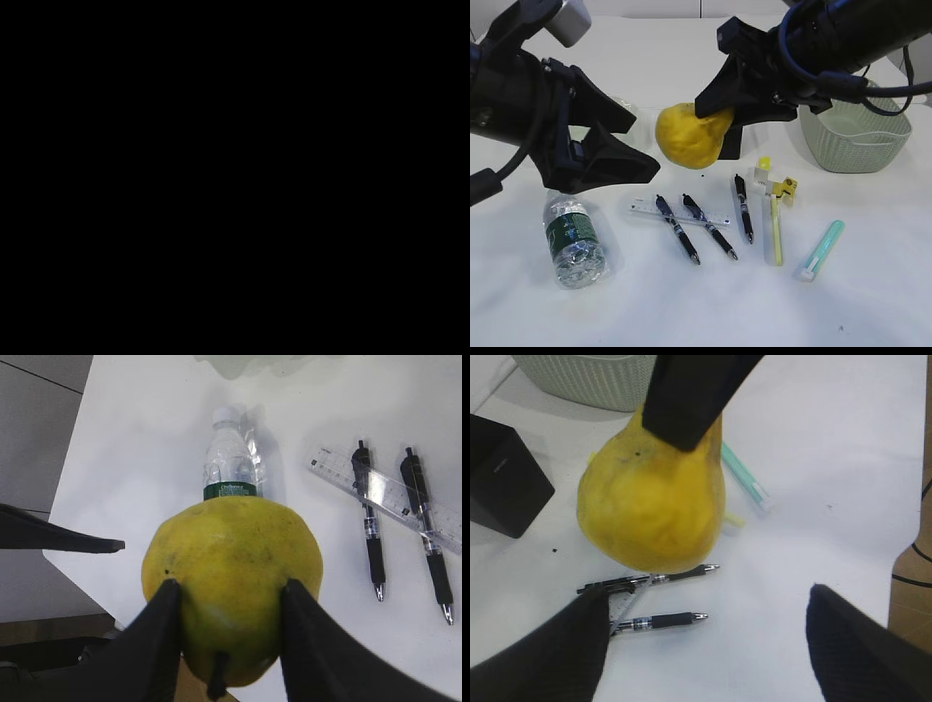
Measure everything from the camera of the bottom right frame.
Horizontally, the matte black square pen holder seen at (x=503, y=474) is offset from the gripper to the left.
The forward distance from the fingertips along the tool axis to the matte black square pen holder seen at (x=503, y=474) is 23.4 centimeters.
